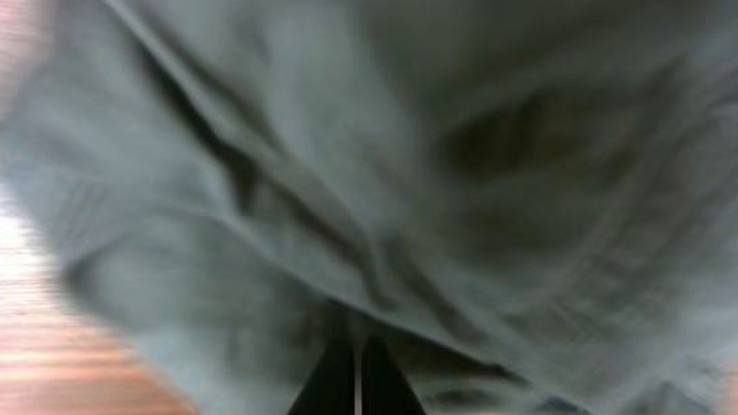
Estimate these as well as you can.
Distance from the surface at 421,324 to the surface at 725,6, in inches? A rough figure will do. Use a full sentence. The distance from the surface at 725,6 to the surface at 421,324 is 5 inches.
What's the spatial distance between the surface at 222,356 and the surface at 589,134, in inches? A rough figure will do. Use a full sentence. A string stretched from the surface at 222,356 to the surface at 589,134 would measure 5 inches.
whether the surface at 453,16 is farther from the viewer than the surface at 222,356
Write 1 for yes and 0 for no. 0
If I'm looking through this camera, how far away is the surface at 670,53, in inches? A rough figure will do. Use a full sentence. The surface at 670,53 sits 5 inches from the camera.
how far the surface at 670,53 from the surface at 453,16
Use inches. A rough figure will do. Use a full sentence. As the crow flies, the surface at 670,53 to the surface at 453,16 is 3 inches.
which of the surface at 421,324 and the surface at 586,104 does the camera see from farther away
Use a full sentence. Of the two, the surface at 421,324 and the surface at 586,104, the farther is the surface at 421,324.
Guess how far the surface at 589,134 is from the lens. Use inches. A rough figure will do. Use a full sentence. The depth of the surface at 589,134 is 5 inches.
